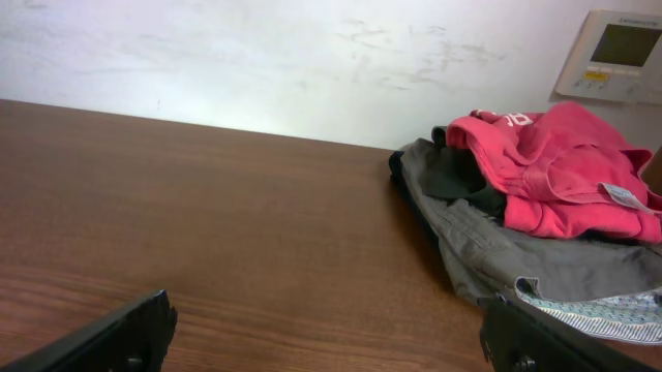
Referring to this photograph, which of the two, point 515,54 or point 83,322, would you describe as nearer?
point 83,322

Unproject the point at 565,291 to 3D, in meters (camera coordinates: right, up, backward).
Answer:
(0.213, -0.096, -0.298)

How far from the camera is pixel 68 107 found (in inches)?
25.13

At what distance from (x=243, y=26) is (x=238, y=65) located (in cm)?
6.4

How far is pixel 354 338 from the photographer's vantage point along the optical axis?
0.280 m

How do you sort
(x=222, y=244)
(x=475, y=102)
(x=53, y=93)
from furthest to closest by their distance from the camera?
(x=53, y=93) > (x=475, y=102) > (x=222, y=244)

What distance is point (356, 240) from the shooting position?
1.281 feet

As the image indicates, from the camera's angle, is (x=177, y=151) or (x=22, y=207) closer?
(x=22, y=207)

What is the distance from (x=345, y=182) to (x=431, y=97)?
0.219 metres

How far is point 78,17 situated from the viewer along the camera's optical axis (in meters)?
0.553

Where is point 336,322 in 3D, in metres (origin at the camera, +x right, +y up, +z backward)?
(0.008, -0.120, -0.291)

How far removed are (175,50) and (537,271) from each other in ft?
1.988

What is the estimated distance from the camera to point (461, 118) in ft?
1.209

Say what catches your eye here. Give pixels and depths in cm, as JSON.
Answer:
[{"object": "wall panel", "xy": [619, 52], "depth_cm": 49.6}]

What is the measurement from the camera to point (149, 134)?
57.2cm

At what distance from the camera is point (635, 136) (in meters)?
0.565

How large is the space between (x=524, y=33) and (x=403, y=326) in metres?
0.476

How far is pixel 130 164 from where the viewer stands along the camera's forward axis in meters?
0.482
